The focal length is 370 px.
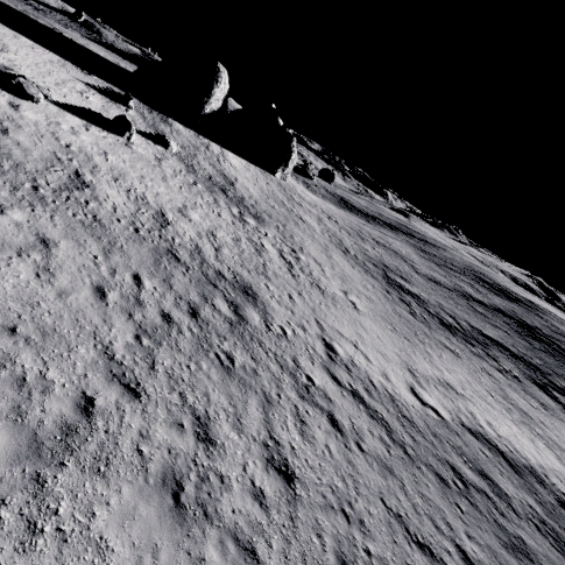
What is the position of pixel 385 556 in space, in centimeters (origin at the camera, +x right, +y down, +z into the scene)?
(240, 623, 907)

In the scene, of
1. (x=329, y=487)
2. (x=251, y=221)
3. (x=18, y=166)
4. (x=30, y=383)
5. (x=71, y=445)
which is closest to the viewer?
(x=71, y=445)

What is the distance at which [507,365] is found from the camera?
28.6 metres

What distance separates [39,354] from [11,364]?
1.83 feet

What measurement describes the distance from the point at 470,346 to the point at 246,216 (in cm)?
1974

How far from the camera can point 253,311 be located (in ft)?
51.0

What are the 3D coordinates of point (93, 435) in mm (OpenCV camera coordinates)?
(-3567, 2858, 7743)

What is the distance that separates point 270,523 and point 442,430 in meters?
10.0

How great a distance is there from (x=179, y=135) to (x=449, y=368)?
1107 inches

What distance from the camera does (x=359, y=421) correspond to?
1311 centimetres

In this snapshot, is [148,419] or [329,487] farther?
[329,487]

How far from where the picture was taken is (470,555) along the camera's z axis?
34.3 ft

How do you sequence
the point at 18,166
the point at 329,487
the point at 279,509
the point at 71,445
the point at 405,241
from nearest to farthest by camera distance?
1. the point at 71,445
2. the point at 279,509
3. the point at 329,487
4. the point at 18,166
5. the point at 405,241

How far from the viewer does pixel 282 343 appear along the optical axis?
14.8m

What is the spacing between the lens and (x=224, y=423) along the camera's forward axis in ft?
32.1

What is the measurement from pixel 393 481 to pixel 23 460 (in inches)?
366

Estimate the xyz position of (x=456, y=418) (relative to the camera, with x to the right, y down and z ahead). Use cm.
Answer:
(795, 613, 1711)

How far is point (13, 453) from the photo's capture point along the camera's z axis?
6.76m

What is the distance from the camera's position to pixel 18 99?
17.8 meters

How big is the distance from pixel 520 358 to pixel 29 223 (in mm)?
35745

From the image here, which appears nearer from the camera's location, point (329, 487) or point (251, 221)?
point (329, 487)

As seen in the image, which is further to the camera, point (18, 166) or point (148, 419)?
point (18, 166)

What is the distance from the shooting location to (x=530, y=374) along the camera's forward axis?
95.8 feet
